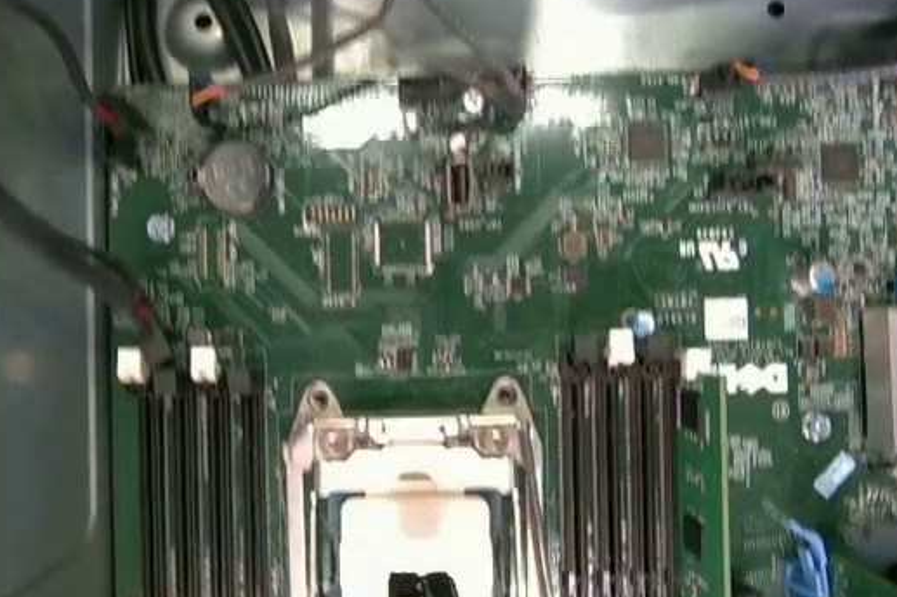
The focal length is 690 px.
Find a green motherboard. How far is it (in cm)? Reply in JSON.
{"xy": [679, 262], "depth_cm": 20.5}
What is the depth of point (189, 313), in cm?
20.6
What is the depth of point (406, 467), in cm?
19.8
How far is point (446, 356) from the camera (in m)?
0.205
